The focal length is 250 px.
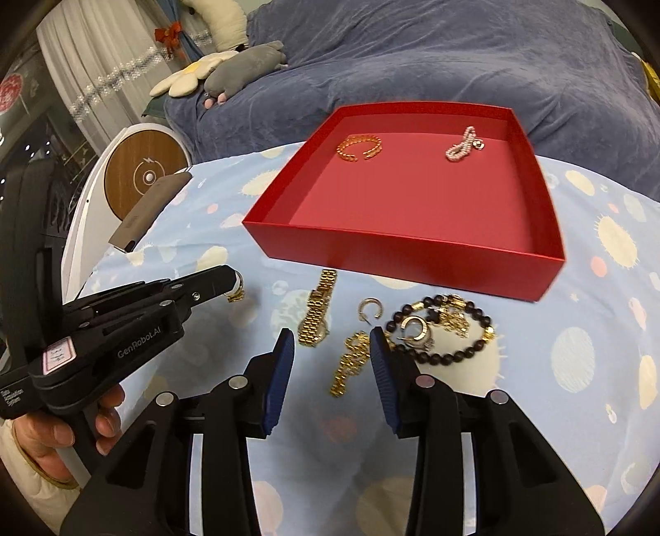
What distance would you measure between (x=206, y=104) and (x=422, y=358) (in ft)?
4.202

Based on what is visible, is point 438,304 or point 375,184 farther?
point 375,184

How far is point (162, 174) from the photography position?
91.3 centimetres

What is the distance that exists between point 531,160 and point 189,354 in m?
0.359

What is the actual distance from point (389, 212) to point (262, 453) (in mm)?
227

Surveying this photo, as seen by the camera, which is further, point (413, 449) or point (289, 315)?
point (289, 315)

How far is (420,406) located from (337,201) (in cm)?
22.3

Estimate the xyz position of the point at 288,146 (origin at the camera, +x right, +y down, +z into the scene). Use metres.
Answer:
(-0.065, -0.189, 0.363)

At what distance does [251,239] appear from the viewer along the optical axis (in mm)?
263

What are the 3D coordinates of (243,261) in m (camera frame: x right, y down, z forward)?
(-0.088, -0.006, 0.247)

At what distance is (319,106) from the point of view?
68.7cm

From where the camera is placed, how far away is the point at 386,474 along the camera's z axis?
4.36 inches

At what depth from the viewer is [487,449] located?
0.165 feet

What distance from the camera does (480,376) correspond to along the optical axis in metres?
0.129

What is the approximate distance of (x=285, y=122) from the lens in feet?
2.523

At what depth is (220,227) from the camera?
0.963 ft

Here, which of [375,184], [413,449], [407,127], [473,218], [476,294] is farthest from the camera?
[407,127]

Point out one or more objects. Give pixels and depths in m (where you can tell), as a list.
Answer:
- dark bead bracelet (446, 330)
- gold watch (318, 313): 0.188 m
- gold chain (351, 363)
- red box (413, 252): 0.153 m
- gold ring (236, 294)
- blue planet-print cloth (598, 330)
